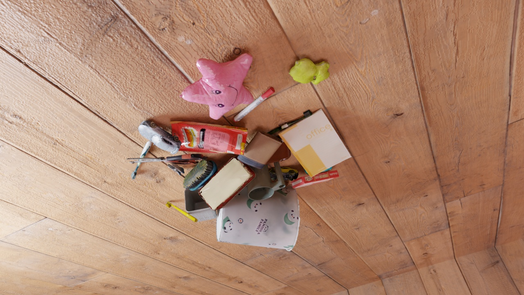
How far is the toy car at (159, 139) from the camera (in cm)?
99.7
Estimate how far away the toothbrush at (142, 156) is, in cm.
110.1
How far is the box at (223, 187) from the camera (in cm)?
114.7
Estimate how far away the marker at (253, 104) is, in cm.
98.7
